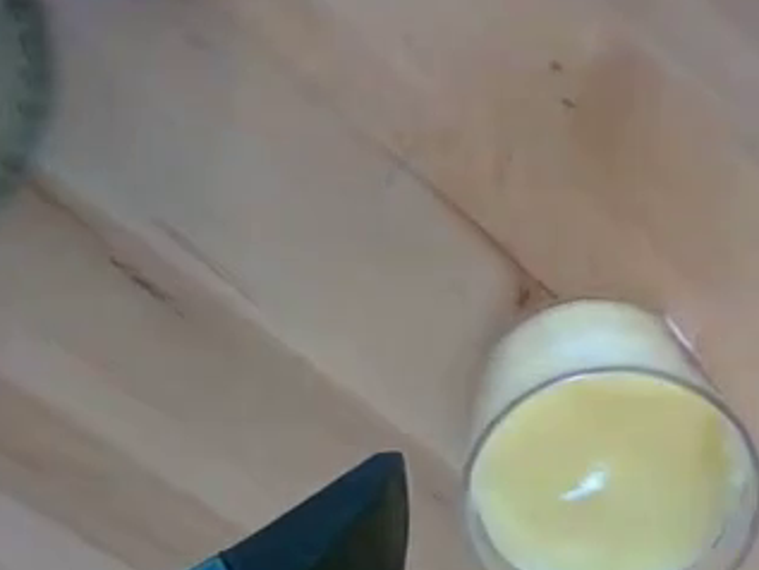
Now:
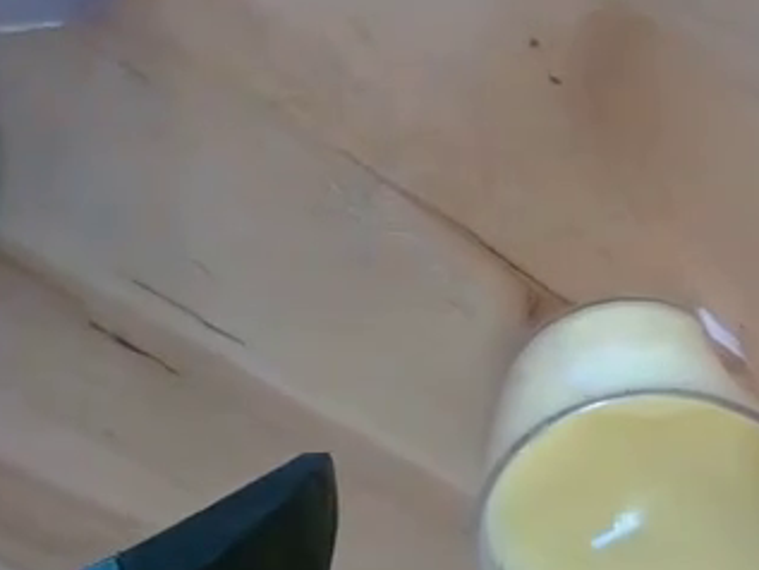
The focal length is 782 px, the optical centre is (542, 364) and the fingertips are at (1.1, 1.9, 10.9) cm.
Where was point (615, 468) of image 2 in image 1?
[587, 435]
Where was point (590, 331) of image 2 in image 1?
[573, 320]
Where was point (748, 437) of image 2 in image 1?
[702, 419]
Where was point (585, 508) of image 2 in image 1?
[556, 467]
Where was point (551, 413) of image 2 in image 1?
[543, 380]
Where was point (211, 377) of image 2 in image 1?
[215, 322]
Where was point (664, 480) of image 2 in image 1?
[625, 450]
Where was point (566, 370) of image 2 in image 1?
[553, 347]
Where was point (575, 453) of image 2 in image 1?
[556, 418]
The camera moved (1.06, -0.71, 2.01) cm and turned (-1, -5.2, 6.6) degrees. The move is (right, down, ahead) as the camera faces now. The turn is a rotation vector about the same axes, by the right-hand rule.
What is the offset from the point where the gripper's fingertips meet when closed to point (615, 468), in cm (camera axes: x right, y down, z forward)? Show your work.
In image 1: (587, 435)
Lens distortion: small
Corrected for the turn = (587, 435) rotated by (1, 5.2, -6.6) degrees = (666, 412)
Disparity in y = 412 - 468 = -56 px
Pixels from centre = 412 - 364 = 48 px
Depth = (focal length * move down - pixels from centre * move ahead) / disparity = (782 * (-0.71) - 48 * 2.01) / (-56) = (-555.22 - 96.48) / (-56) = -651.7 / (-56) = 11.6 cm
Right of the camera = (x - centre x) * depth / focal length = (615 - 542) * 11.6 / 782 = 1.1 cm
Down from the camera = (y - centre y) * depth / focal length = (468 - 364) * 11.6 / 782 = 1.5 cm
From the fingertips = (right, down, depth) - fingertips = (1.1, 1.5, 11.6) - (1.1, 1.9, 10.9) = (0.0, -0.4, 0.7) cm
Would the fingertips close on that exact spot? maybe
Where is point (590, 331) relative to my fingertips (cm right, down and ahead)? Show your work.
In image 1: (573, 320)
Lens distortion: small
Corrected for the turn = (573, 320) rotated by (1, 5.2, -6.6) degrees = (638, 299)
Disparity in x = 638 - 590 = 48 px
Pixels from centre = 638 - 542 = 96 px
Depth = (focal length * move right - pixels from centre * move ahead) / disparity = (782 * 1.06 - 96 * 2.01) / 48 = (828.92 - 192.96) / 48 = 635.96 / 48 = 13.2 cm
Right of the camera = (x - centre x) * depth / focal length = (590 - 542) * 13.2 / 782 = 0.8 cm
Down from the camera = (y - centre y) * depth / focal length = (331 - 364) * 13.2 / 782 = -0.6 cm
From the fingertips = (right, down, depth) - fingertips = (0.8, -0.6, 13.2) - (1.1, 1.9, 10.9) = (-0.3, -2.5, 2.3) cm
Would the fingertips close on that exact spot? no
